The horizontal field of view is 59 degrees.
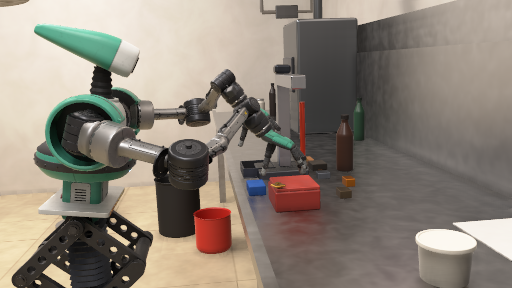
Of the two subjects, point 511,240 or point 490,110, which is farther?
point 490,110

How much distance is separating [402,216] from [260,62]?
12.752 ft

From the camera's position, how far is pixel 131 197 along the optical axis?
15.295 ft

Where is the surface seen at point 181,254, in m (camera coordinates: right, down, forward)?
(-0.526, 0.780, 3.206)

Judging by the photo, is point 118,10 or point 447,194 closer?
point 447,194

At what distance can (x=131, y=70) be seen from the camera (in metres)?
1.267

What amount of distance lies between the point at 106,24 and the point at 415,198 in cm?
413.9

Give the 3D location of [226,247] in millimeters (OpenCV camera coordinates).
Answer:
(-209, 734, 3220)

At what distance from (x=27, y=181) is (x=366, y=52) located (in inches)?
157.08

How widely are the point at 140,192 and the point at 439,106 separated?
3.651 m

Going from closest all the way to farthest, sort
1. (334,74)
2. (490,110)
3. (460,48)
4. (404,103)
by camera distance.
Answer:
1. (490,110)
2. (460,48)
3. (404,103)
4. (334,74)

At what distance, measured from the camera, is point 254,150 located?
2.378m

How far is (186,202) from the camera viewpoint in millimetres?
3481

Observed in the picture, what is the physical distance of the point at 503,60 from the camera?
4.710 feet

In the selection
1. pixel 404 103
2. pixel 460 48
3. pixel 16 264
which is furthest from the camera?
pixel 16 264

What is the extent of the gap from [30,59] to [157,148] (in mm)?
4298

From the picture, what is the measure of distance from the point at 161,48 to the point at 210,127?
999mm

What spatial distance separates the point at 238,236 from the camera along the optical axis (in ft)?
11.493

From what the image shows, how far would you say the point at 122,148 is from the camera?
1083 mm

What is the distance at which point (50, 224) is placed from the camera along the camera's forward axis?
12.896ft

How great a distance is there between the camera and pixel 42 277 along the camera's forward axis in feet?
4.315

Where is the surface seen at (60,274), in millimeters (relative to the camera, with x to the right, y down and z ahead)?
(-1274, 850, 2960)

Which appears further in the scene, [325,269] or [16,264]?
[16,264]
